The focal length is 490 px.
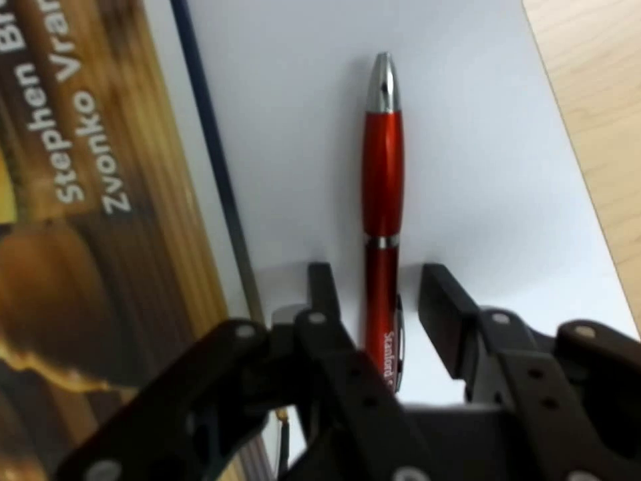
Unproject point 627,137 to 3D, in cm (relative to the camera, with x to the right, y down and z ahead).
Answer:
(18.4, -6.2, 31.0)

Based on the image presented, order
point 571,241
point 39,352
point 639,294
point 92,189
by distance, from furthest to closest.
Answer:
1. point 639,294
2. point 571,241
3. point 39,352
4. point 92,189

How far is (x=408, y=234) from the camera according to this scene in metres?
0.167

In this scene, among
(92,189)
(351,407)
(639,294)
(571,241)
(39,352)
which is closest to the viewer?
(351,407)

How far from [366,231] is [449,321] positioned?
0.038 m

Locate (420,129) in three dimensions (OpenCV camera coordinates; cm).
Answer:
(3.0, -3.4, 15.2)

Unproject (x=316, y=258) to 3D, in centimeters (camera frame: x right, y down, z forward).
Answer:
(-0.1, 0.6, 17.2)

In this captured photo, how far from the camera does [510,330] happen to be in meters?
0.128

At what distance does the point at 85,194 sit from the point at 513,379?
109 millimetres

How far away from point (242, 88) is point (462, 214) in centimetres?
8.1

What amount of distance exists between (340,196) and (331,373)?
76mm

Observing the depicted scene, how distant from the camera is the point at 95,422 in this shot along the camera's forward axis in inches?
6.13

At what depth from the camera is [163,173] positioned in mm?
121

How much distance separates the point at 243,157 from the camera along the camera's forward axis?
0.157m

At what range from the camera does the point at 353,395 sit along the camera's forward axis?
3.63 inches

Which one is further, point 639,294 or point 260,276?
point 639,294

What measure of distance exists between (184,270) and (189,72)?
6.0 centimetres

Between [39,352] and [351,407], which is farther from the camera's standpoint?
[39,352]

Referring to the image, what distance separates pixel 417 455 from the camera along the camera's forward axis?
76mm

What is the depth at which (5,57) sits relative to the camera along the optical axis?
0.108 metres

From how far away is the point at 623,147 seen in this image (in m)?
0.312

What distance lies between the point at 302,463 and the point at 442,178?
103mm
